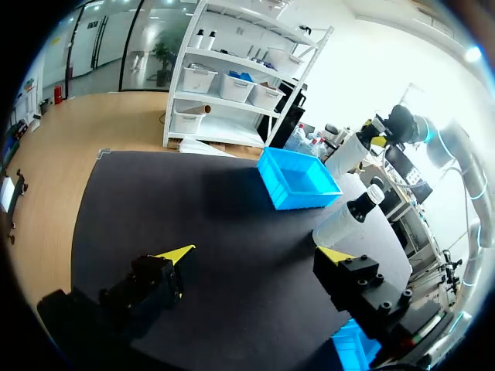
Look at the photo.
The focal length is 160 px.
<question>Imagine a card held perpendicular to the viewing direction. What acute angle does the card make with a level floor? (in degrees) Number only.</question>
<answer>49</answer>
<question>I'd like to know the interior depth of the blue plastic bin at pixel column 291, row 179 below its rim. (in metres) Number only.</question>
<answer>0.068</answer>
